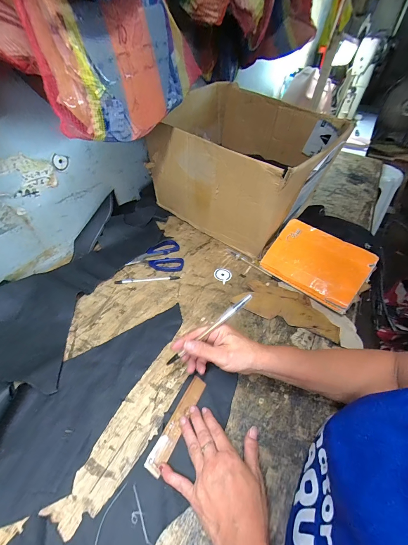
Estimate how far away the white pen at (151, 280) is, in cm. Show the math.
Edges: (114, 282), (180, 277)
Actual size parallel to the image plane ≈ 14.2 cm
Size in the image = √((180 - 114)² + (282 - 277)²) = 66 px
Focal length ≈ 250 px
Depth = focal length × actual size / size in the image = 250 × 14.2 / 66 = 53.8 cm
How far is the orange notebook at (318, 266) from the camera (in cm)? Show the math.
Edges: (275, 239), (361, 288)
Actual size parallel to the image plane ≈ 21.5 cm
Size in the image = √((361 - 275)² + (288 - 239)²) = 99 px
Depth = focal length × actual size / size in the image = 250 × 21.5 / 99 = 54.3 cm
